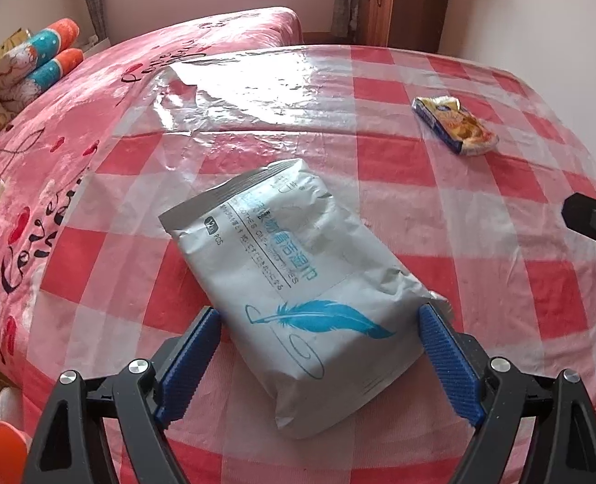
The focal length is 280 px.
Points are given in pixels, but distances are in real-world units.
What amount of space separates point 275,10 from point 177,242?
1461mm

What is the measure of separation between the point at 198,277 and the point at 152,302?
3.9cm

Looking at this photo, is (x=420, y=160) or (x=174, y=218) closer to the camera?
(x=174, y=218)

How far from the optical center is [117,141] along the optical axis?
0.224 meters

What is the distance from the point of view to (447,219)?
15.9 cm

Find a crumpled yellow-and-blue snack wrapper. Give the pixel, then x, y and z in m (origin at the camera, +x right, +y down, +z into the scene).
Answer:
(458, 125), at (0.137, -0.101, 0.197)

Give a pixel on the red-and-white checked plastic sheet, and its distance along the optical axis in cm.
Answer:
(483, 254), 14.4 cm

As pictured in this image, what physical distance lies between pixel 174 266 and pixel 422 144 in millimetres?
200

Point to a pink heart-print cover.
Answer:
(72,154)

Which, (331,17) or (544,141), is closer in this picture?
(544,141)

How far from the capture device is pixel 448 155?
19.2 cm

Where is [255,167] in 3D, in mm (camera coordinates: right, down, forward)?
(-30, -52, 190)

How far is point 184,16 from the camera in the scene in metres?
1.723

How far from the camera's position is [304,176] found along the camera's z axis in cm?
15.8

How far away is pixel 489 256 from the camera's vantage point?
0.468ft

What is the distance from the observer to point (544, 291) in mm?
125

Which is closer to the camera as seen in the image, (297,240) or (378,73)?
(297,240)

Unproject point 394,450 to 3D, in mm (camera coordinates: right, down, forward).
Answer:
(41, 95, 94)

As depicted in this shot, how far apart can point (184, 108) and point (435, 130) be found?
239mm

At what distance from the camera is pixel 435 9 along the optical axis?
95.0 centimetres
